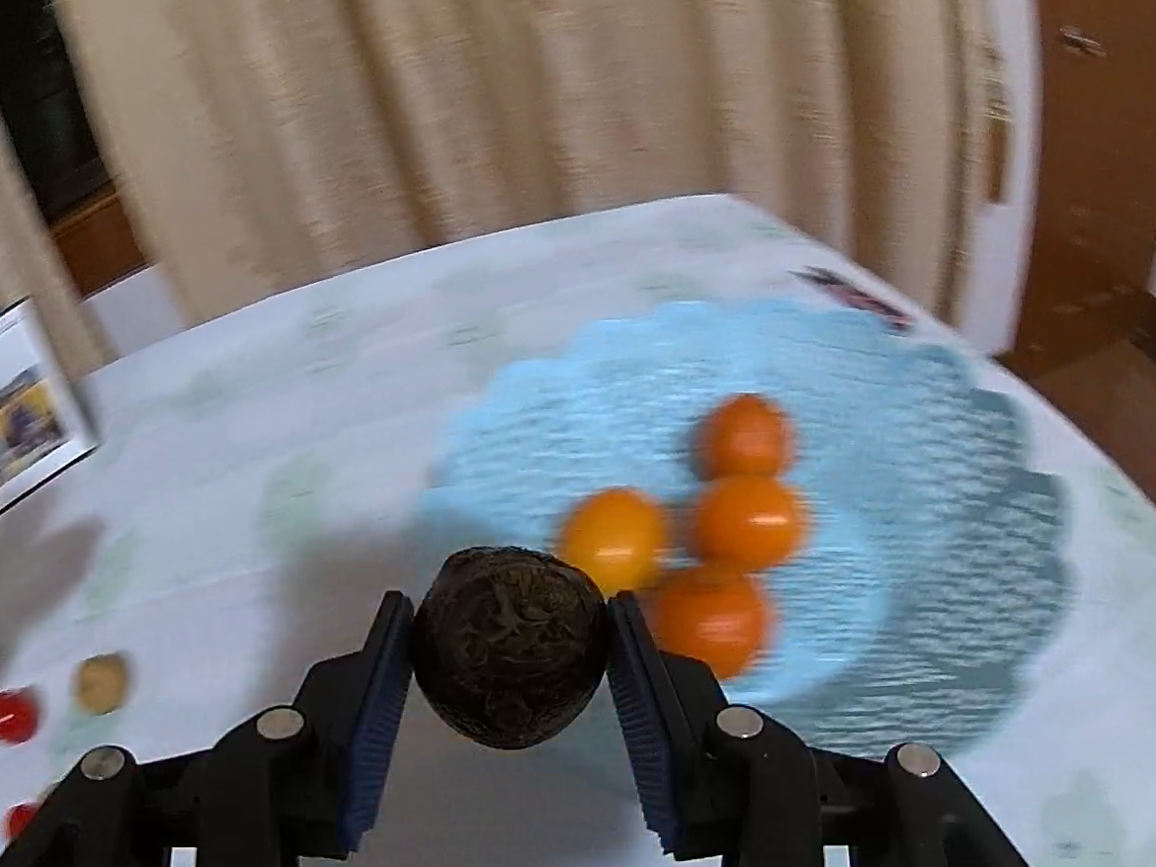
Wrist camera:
<question>If the camera rolled a half turn around its lens axis, which side of the image would the light blue lattice basket seen at (925, 587) be on, right or left?</question>
<answer>left</answer>
<question>Where, left or right, would the light blue lattice basket seen at (925, 587) be in a left-right mirrored copy of the picture?</question>
<answer>left</answer>
